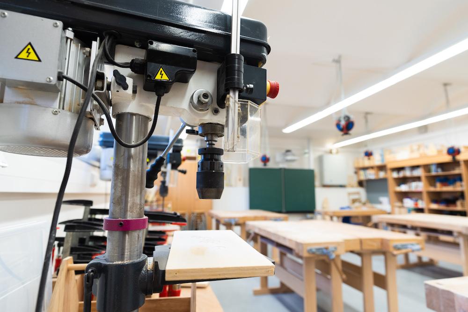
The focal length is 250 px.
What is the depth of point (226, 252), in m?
0.495
